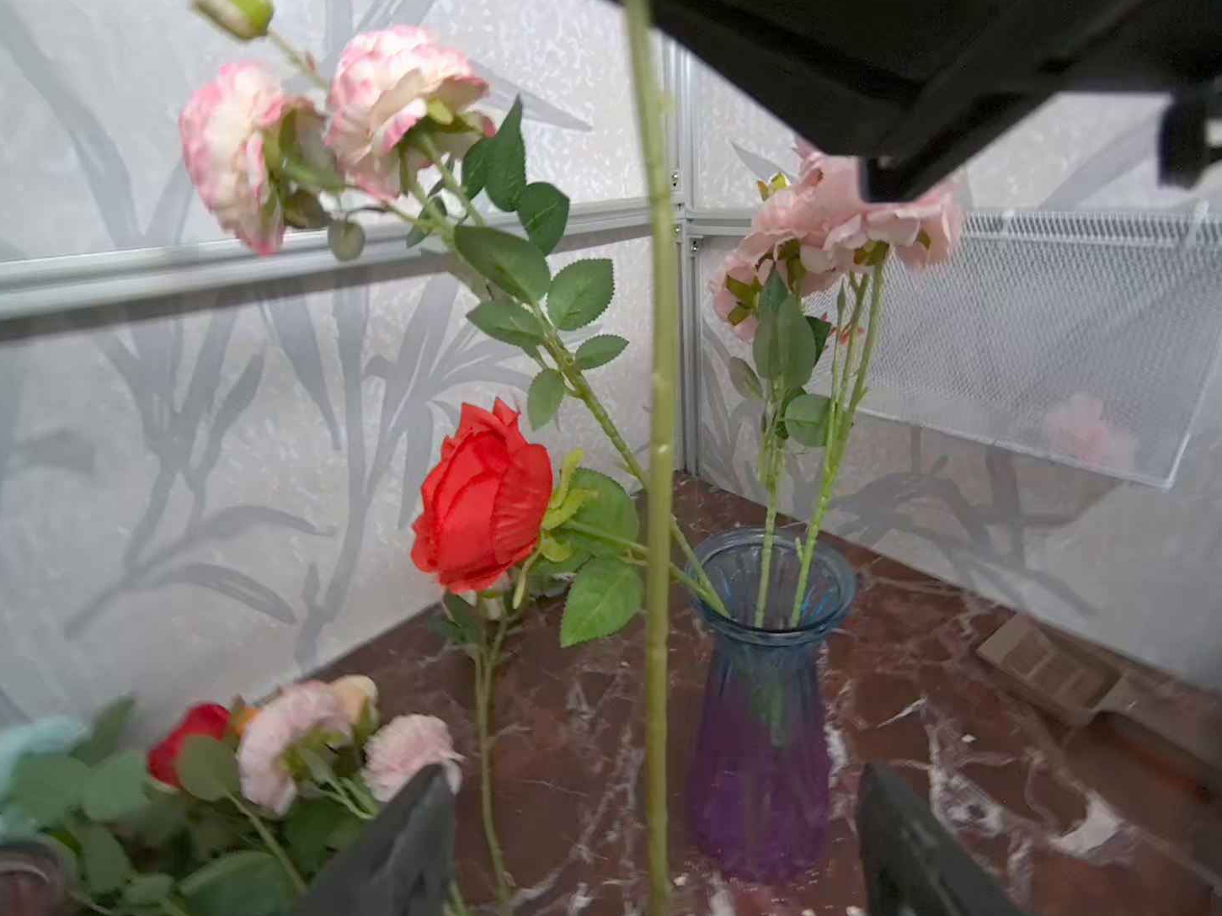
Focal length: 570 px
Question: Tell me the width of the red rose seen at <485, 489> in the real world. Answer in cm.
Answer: 5.1 centimeters

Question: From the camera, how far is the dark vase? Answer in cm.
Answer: 36.7 centimeters

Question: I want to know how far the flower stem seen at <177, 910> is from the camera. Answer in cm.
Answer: 35.8 centimeters

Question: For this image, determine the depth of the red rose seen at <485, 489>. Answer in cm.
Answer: 23.4 centimeters

